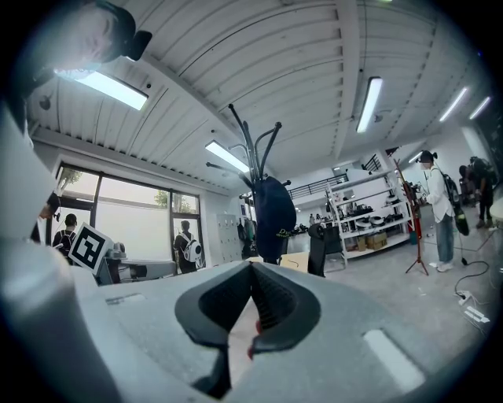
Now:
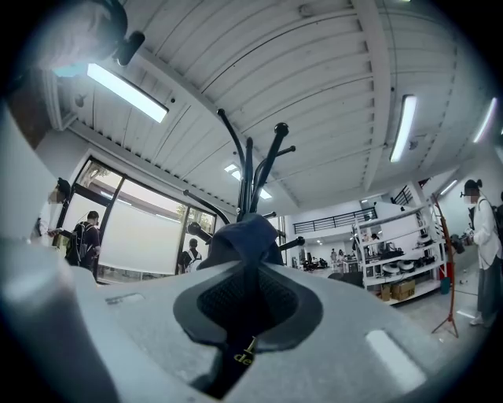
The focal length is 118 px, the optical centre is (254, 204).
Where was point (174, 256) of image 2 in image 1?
[167, 242]
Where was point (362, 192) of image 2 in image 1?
[333, 160]
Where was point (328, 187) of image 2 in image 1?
[302, 157]
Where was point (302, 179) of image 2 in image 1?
[277, 151]
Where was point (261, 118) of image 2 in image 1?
[237, 97]
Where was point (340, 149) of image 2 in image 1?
[311, 122]
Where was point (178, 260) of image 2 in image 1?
[172, 246]
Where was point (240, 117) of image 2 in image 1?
[217, 97]
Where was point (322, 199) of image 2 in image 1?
[297, 168]
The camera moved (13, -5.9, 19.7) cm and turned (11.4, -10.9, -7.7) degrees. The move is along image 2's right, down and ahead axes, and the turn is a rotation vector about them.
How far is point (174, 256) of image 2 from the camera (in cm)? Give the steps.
In image 1: (167, 242)
Lens distortion: too large to triangulate
Depth by eye ≈ 237.5 cm
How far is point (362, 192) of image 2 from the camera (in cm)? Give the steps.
In image 1: (333, 160)
Lens distortion: too large to triangulate
Depth by eye ≈ 238.0 cm
